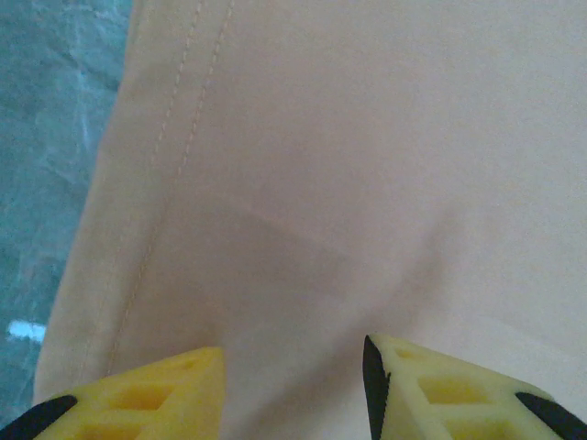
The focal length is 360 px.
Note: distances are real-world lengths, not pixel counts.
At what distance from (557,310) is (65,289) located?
0.16 meters

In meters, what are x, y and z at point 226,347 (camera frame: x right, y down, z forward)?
(-0.018, 0.036, 0.103)

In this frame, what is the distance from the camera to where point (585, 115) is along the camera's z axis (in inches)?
4.48

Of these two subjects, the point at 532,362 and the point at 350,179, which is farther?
the point at 532,362

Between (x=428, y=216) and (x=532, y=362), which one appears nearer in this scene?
(x=428, y=216)

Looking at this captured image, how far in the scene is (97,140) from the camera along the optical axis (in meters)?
0.08

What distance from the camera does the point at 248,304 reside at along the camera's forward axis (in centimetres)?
10.1

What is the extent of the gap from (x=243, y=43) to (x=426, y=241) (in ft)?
0.25

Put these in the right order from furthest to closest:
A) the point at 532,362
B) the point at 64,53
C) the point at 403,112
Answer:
the point at 532,362, the point at 403,112, the point at 64,53

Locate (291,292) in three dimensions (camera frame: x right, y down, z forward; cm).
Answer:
(0.1, 2.1, 10.4)

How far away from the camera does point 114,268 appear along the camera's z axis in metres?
0.09

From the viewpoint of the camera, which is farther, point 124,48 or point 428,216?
point 428,216

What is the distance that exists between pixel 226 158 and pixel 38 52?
0.04 meters

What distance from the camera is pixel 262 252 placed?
3.88 inches

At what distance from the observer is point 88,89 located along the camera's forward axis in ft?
0.26

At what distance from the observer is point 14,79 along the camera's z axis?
0.248ft

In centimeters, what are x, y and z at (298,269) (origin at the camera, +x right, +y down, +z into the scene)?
(0.3, 1.4, 10.2)

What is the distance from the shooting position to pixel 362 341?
114 millimetres

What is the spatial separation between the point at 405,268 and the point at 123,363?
86 millimetres

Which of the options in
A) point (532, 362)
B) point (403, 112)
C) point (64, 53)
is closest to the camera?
point (64, 53)

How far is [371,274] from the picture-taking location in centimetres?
10.9

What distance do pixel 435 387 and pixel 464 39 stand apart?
0.09m

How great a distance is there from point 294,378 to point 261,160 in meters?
0.07
